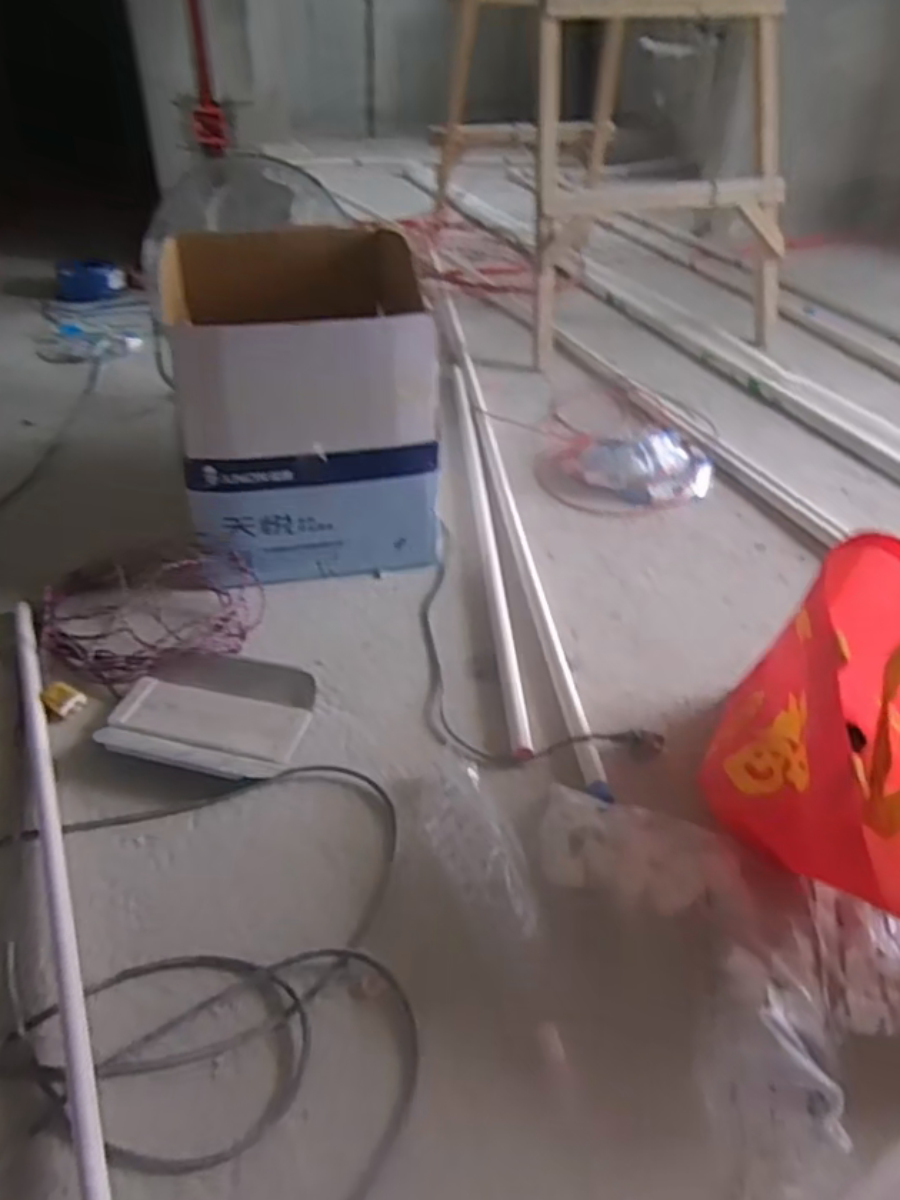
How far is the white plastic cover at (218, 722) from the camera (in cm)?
101.4
